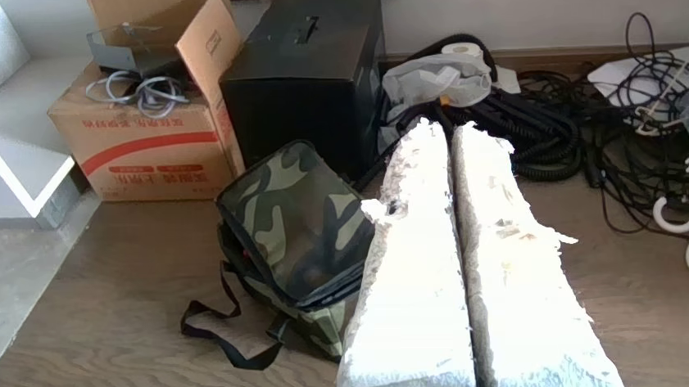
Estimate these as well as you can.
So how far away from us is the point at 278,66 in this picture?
98.3 cm
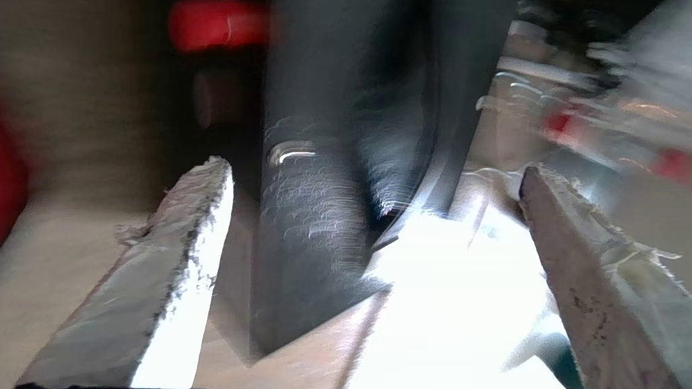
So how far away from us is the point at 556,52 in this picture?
49.3 cm
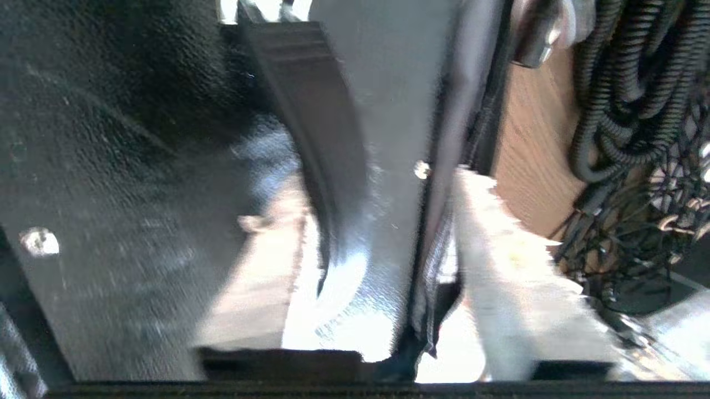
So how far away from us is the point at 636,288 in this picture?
63.4 cm
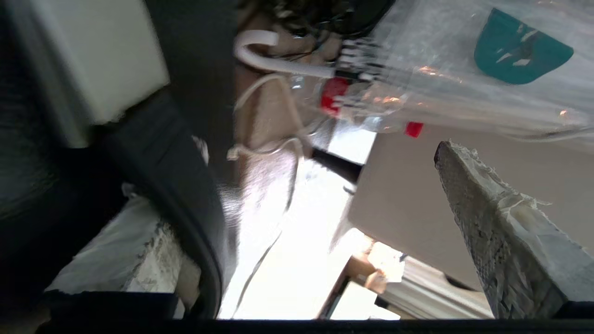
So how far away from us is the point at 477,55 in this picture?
25.8 cm
